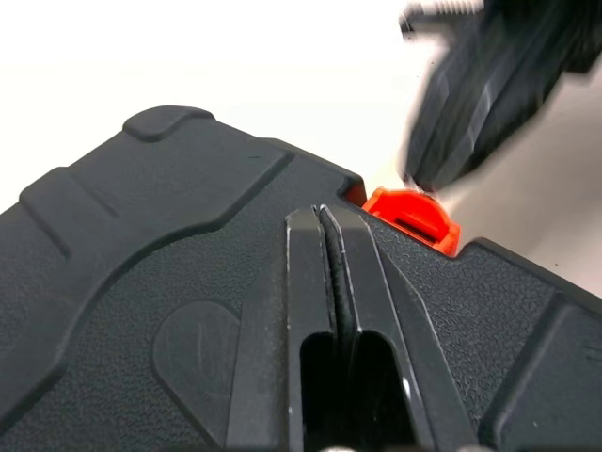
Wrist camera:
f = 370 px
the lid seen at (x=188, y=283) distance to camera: 10.8 centimeters
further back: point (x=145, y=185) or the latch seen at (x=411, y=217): point (x=145, y=185)
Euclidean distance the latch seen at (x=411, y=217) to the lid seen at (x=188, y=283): 7.5 centimeters
